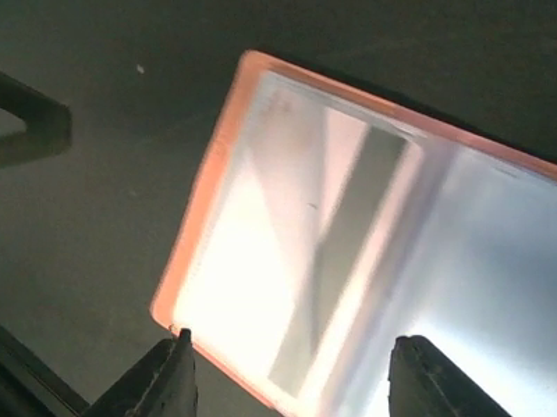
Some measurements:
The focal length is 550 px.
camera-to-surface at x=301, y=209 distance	166 millimeters
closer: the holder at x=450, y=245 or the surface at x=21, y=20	the holder at x=450, y=245
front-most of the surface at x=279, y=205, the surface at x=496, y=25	the surface at x=496, y=25
